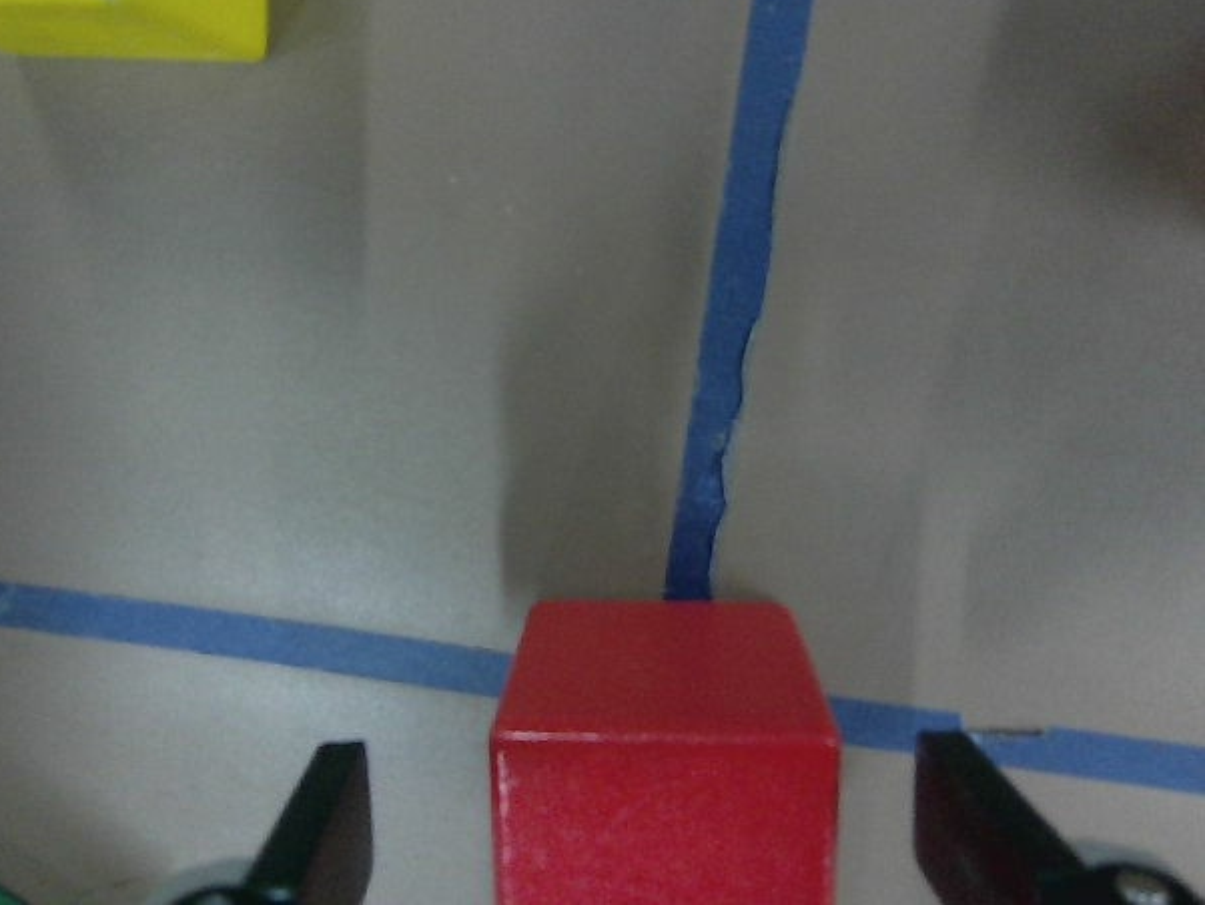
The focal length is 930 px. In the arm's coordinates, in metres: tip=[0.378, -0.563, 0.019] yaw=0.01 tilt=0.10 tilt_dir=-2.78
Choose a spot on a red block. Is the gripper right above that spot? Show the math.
Red block: pixel (668, 739)
Where the gripper would land: (636, 759)
Gap right in the picture ≈ 0.005 m
Gap up in the picture ≈ 0.017 m
Picture right, in the arm's axes = (cos(yaw), sin(yaw)) = (cos(0.01), sin(0.01)) = (1.000, 0.010)
Picture up, in the arm's axes = (-sin(yaw), cos(yaw)) = (-0.010, 1.000)
Move = gap right × picture right + gap up × picture up = 0.005 × (1.000, 0.010) + 0.017 × (-0.010, 1.000) = (0.005, 0.017) m
Goal = tip + move = (0.378, -0.563) + (0.005, 0.017) = (0.383, -0.546) m
Length of the move = √(0.005² + 0.017²) = 0.018 m
Lined up (within 0.02 m)? 0.018 < 0.02, so yes
